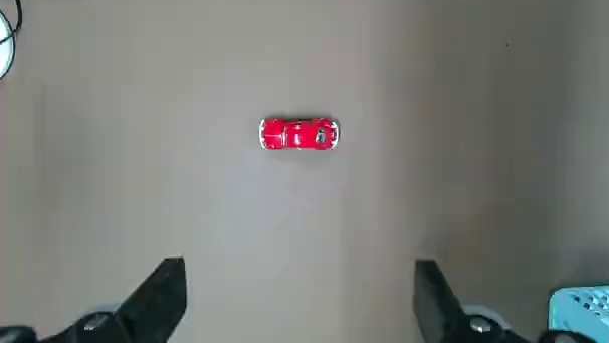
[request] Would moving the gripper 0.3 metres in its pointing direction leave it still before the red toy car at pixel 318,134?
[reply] Yep
